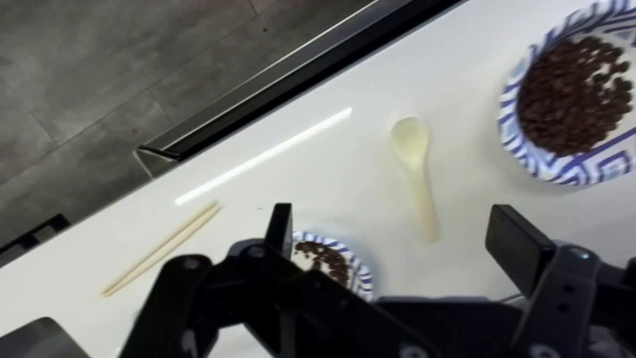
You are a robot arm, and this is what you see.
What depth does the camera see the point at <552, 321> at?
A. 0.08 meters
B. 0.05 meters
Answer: A
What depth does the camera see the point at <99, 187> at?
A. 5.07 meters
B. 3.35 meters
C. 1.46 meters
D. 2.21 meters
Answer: C
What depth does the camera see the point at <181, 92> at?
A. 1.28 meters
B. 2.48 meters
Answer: A
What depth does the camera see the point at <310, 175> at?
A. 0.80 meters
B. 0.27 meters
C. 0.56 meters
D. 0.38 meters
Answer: D
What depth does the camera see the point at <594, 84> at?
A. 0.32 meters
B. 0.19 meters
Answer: A
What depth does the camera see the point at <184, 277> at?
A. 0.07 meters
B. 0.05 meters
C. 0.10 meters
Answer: C
